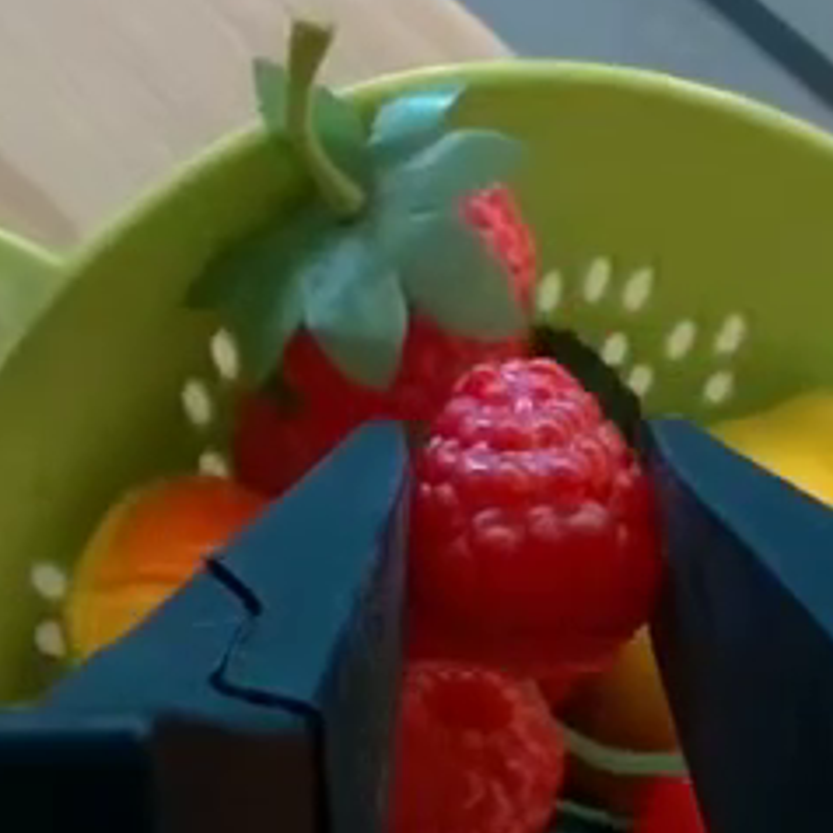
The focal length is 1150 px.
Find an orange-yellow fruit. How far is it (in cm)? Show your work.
Pixel: (176, 519)
Endpoints: (64, 623), (220, 477)
Apparent span = sqrt((220 - 64)**2 + (623 - 477)**2) = 214 px
True span ~ 2.3 cm
Distance from the camera = focal length * true span / apparent span = 1150 * 2.3 / 214 = 12.4 cm
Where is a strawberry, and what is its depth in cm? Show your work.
Pixel: (369, 292)
Endpoints: (232, 243), (525, 326)
Apparent span = sqrt((525 - 232)**2 + (326 - 243)**2) = 305 px
True span ~ 3.3 cm
Distance from the camera = focal length * true span / apparent span = 1150 * 3.3 / 305 = 12.4 cm
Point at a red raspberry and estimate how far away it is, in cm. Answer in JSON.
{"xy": [533, 551], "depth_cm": 9.4}
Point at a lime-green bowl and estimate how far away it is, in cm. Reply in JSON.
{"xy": [768, 274], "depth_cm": 15.8}
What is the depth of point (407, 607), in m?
0.096
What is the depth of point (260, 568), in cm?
7.5
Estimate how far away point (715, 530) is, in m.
0.082
